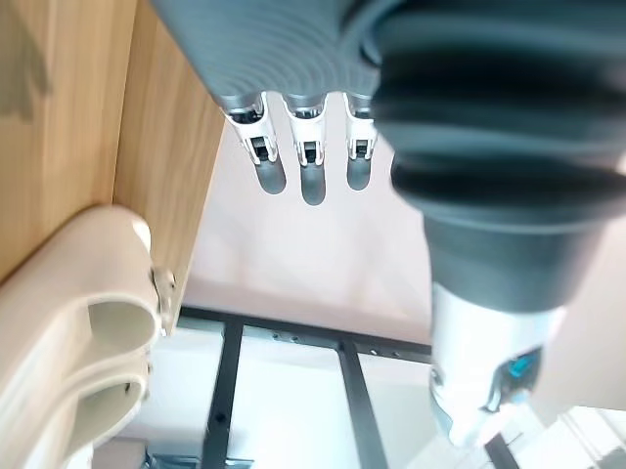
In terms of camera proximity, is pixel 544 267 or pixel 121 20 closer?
pixel 544 267

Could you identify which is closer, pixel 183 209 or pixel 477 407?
pixel 477 407

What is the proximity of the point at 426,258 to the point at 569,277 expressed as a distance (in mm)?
421

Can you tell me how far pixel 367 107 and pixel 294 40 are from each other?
0.144 ft

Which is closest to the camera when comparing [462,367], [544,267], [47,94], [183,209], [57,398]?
[544,267]

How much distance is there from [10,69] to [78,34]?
51 millimetres

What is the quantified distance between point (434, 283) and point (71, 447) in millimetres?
284

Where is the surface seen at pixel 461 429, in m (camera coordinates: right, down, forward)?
(0.046, 0.062, 0.098)

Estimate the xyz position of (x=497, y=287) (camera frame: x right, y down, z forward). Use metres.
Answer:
(0.040, 0.010, 0.068)

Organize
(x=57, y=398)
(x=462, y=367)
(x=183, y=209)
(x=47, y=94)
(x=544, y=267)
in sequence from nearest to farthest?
1. (x=544, y=267)
2. (x=462, y=367)
3. (x=47, y=94)
4. (x=57, y=398)
5. (x=183, y=209)

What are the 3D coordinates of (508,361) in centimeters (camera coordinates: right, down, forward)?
(4.7, 3.0, 7.5)

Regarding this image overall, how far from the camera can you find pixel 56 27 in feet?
0.403

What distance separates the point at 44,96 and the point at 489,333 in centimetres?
19.4

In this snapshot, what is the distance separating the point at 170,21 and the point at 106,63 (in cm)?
16.3

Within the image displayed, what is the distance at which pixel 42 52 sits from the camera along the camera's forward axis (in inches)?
4.70

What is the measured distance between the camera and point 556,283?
2.49 inches

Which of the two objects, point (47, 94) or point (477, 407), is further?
point (47, 94)

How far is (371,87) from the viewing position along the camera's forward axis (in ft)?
0.228

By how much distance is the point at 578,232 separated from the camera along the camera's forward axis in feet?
0.183

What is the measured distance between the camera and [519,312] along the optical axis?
0.069 metres

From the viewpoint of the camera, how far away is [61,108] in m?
0.144

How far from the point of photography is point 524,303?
0.222 feet

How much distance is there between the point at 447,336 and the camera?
8.5cm
